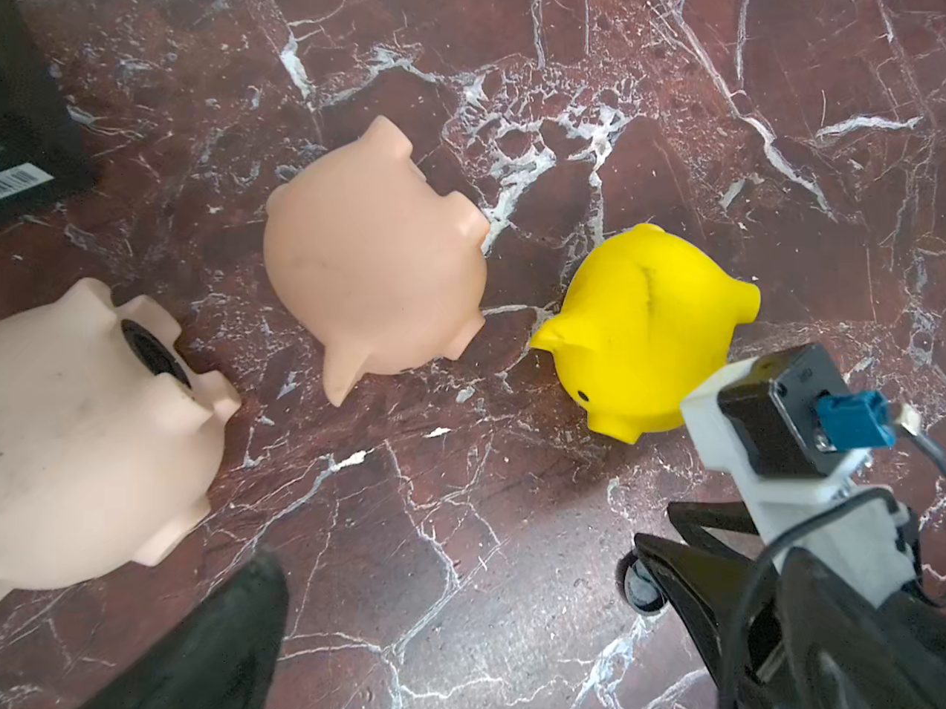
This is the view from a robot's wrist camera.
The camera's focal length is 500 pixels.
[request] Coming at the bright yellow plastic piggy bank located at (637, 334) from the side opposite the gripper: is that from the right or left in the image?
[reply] right
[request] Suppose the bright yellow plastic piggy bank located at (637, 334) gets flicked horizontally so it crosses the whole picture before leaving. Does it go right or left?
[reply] left
